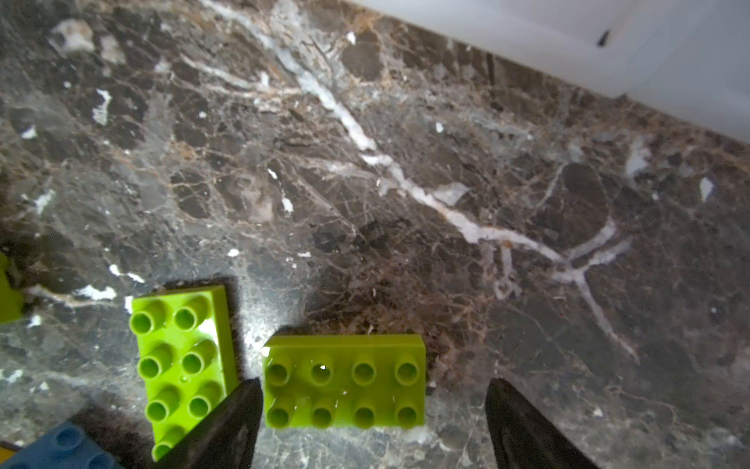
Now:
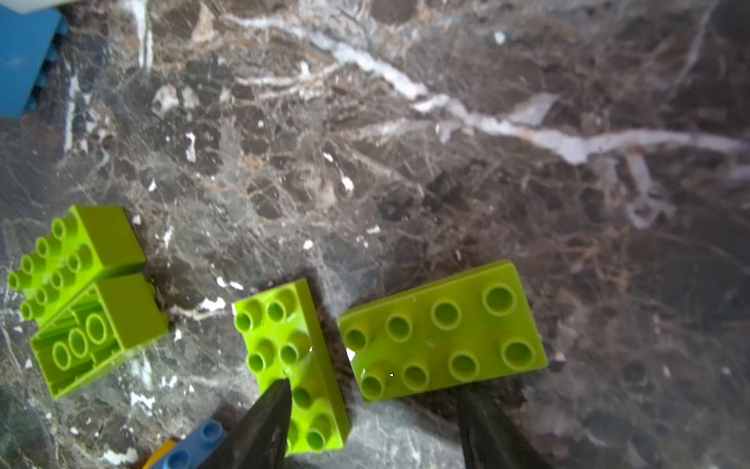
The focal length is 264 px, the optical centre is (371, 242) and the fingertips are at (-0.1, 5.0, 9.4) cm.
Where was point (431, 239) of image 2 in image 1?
[354, 274]
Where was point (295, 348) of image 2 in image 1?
[201, 357]
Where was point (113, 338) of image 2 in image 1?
out of view
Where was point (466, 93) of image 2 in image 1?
[406, 162]
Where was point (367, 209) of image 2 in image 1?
[302, 234]
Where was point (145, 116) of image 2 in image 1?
[34, 44]
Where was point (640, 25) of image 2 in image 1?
[526, 159]
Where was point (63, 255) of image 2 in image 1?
out of view
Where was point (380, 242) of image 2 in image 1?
[308, 266]
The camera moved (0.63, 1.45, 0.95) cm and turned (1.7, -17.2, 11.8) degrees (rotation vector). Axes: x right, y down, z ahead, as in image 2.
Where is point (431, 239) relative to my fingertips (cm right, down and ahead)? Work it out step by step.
In image 1: (354, 274)
Lens distortion: small
Corrected for the turn = (354, 274) rotated by (-1.7, 17.2, -11.8) degrees = (442, 278)
Parallax in y = 278 - 239 = 39 px
Pixels from centre = 278 - 242 = 36 px
Depth = (focal length * move down - pixels from centre * move ahead) / parallax = (264 * 1.45 - 36 * 0.95) / 39 = (382.8 - 34.2) / 39 = 348.6 / 39 = 8.9 cm
Right of the camera = (x - centre x) * depth / focal length = (431 - 371) * 8.9 / 264 = 2.0 cm
Down from the camera = (y - centre y) * depth / focal length = (239 - 242) * 8.9 / 264 = -0.1 cm
From the fingertips = (right, down, depth) - fingertips = (2.0, -0.1, 8.9) - (-0.1, 5.0, 9.4) = (2.1, -5.1, -0.5) cm
Between the fingers? no
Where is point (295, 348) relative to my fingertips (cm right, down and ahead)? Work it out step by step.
In image 1: (201, 357)
Lens distortion: small
Corrected for the turn = (201, 357) rotated by (-1.7, 17.2, -11.8) degrees = (319, 374)
Parallax in y = 374 - 348 = 26 px
Pixels from centre = 374 - 242 = 132 px
Depth = (focal length * move down - pixels from centre * move ahead) / parallax = (264 * 1.45 - 132 * 0.95) / 26 = (382.8 - 125.4) / 26 = 257.4 / 26 = 9.9 cm
Right of the camera ~ -2.9 cm
Down from the camera ~ 3.7 cm
From the fingertips = (right, down, depth) - fingertips = (-2.9, 3.7, 9.9) - (-0.1, 5.0, 9.4) = (-2.8, -1.3, 0.5) cm
Between the fingers? maybe
